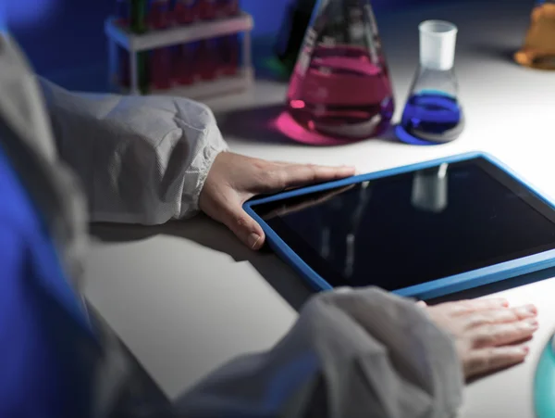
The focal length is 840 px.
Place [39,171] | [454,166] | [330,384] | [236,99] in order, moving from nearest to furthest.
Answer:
[39,171]
[330,384]
[454,166]
[236,99]

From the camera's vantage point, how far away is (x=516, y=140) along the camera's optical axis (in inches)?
41.2

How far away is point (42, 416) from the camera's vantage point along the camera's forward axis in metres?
0.50

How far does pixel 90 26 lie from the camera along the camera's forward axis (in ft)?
4.00

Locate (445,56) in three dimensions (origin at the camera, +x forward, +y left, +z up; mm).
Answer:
(979, -195, 177)

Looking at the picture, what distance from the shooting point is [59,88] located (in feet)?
3.05

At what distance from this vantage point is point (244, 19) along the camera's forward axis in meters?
1.11

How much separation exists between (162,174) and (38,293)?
1.32ft

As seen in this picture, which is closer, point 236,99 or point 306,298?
point 306,298

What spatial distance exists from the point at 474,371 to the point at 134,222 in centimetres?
38

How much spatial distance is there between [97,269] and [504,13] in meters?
0.94

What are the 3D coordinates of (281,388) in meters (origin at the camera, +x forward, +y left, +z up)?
(0.54, 0.00, -0.12)

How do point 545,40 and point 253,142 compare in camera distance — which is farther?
point 545,40

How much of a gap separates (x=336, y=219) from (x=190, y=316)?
19cm

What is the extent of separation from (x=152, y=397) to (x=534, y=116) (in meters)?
0.69

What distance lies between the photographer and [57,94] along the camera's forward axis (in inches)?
36.1

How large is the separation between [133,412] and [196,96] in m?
0.67

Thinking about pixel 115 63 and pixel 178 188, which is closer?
pixel 178 188

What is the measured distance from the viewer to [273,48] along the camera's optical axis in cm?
125

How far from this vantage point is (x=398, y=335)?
595 millimetres

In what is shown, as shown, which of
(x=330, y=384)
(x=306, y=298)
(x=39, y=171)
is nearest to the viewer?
(x=39, y=171)

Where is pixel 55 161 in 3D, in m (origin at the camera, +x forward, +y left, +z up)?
(0.45, 0.12, 0.03)

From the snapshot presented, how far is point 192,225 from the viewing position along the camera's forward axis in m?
0.88
